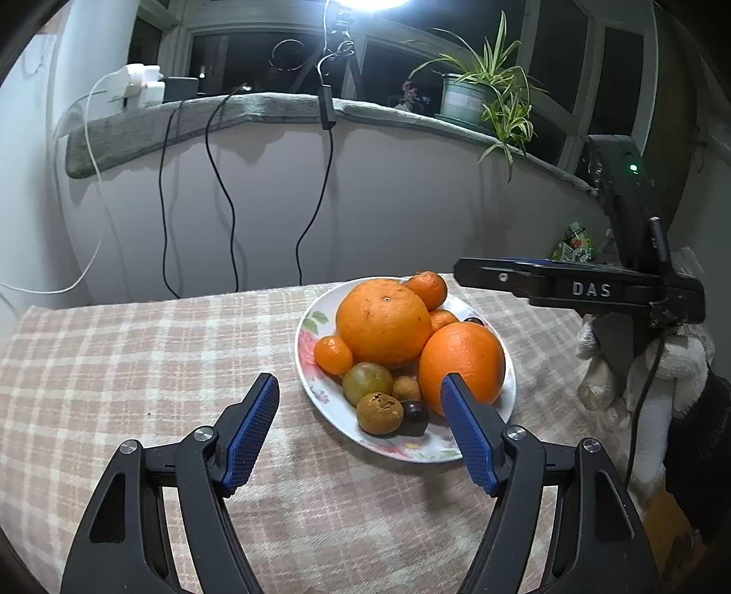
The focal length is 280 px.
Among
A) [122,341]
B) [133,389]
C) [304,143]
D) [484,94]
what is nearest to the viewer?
[133,389]

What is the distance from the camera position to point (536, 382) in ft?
0.793

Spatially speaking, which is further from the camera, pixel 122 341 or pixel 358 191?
pixel 358 191

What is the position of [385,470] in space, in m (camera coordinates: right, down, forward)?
(0.017, 0.112, 0.164)

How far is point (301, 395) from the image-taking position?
19.9 cm

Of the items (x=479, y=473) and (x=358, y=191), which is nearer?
(x=479, y=473)

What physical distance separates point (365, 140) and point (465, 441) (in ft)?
1.362

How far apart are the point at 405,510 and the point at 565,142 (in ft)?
7.274

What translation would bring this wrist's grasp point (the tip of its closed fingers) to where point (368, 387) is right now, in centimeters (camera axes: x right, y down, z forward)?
(0.5, 1.8, 4.2)

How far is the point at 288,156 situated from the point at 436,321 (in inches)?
12.23

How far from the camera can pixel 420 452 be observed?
149mm

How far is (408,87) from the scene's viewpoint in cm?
87.0

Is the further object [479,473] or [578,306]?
[578,306]

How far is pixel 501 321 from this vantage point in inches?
12.24

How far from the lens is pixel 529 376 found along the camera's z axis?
9.72 inches

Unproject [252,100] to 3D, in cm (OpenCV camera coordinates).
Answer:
(-14.2, -26.8, 27.8)

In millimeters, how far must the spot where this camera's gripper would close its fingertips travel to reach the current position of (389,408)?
36

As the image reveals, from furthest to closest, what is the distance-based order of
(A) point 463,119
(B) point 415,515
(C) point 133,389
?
(A) point 463,119, (C) point 133,389, (B) point 415,515

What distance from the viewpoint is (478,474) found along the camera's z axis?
0.226 ft

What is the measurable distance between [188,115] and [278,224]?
0.754ft

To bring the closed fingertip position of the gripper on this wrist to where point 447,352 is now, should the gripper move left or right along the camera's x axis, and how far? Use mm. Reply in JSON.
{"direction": "right", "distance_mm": 56}

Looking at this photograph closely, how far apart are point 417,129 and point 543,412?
1.391 feet

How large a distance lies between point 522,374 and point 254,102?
0.456 metres

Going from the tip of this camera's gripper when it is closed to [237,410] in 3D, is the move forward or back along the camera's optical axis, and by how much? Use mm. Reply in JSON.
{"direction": "back", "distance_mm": 46}

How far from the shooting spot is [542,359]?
10.61 inches

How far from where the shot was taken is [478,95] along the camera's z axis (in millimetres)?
397

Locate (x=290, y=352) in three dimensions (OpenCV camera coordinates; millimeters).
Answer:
(-58, 40, 229)
